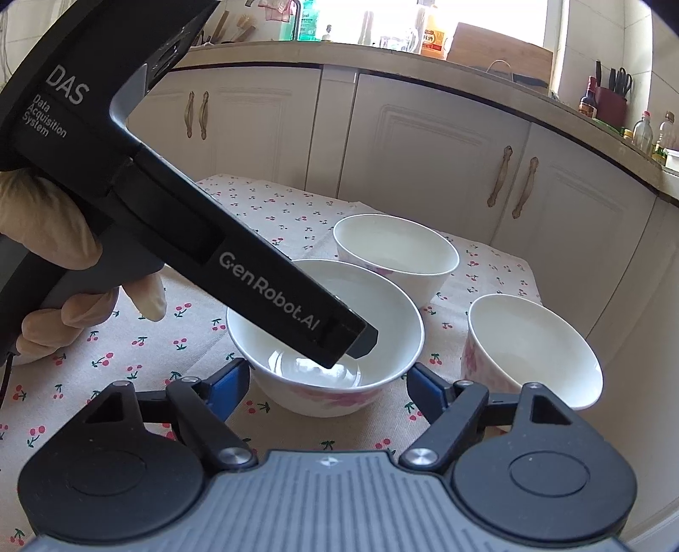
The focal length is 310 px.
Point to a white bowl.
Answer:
[311, 375]

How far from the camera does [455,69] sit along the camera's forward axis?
453mm

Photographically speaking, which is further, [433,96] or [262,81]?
[262,81]

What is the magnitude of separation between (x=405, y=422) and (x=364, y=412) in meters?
0.026

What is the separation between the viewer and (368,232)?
30.5 cm

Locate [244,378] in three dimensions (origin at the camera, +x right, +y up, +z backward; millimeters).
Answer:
(-35, -36, -125)

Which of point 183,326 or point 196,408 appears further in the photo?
point 183,326

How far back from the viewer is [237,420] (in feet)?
0.544

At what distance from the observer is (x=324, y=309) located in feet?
0.281

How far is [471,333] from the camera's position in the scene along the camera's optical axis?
0.562 feet

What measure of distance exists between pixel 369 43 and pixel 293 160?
0.597 meters

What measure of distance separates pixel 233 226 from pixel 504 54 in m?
1.149

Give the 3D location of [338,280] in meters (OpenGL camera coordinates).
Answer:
(0.006, 0.007, -0.197)

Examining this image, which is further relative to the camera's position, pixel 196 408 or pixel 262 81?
pixel 262 81

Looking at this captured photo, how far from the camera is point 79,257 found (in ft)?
0.252

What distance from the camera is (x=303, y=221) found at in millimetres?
405

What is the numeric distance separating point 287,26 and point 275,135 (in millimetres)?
703

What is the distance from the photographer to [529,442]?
0.053 metres
